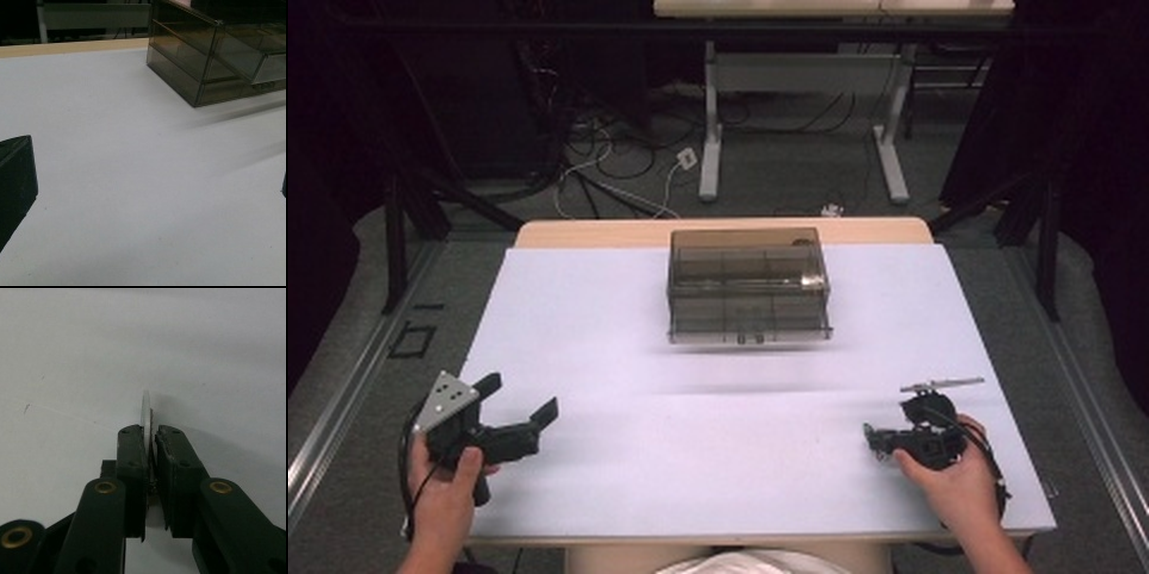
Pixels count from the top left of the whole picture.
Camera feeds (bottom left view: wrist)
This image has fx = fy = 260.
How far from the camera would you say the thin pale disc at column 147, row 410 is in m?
0.094 m
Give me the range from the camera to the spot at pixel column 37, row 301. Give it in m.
0.156 m
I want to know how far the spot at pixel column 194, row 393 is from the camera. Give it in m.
0.120 m
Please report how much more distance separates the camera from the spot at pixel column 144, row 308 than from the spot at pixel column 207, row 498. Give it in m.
0.068 m
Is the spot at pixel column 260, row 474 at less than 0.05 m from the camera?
no
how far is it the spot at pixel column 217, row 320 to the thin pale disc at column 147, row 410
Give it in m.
0.065 m
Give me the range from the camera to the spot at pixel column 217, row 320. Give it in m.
0.126 m
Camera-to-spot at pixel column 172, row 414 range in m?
0.121 m
